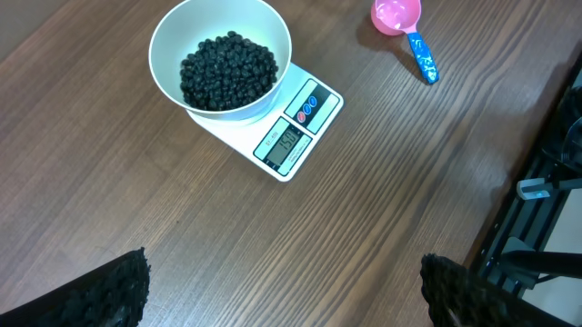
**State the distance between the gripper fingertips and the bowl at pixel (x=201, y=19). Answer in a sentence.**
The bowl at pixel (x=201, y=19) sits 38.8 centimeters from the gripper's fingertips.

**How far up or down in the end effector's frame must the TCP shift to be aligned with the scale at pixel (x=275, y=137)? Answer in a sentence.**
The TCP, moving up or down in the gripper frame to center on the scale at pixel (x=275, y=137), needs to go 7.3 centimeters down.

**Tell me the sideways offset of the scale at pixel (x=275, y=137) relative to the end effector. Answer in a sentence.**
Taken left-right from the claw, the scale is located 2.3 centimeters left.

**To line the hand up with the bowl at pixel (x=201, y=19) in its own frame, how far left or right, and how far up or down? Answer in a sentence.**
Aligning the claw with the bowl at pixel (x=201, y=19) in the gripper frame takes 12.1 centimeters left and 7.3 centimeters up.

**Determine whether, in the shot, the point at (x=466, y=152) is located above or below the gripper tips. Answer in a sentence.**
The point at (x=466, y=152) appears above the gripper tips in the shot.

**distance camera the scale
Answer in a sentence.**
Measured from the camera, the scale is 40.5 centimeters away.

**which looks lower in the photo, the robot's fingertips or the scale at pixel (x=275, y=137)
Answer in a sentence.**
The robot's fingertips are lower in the photo.

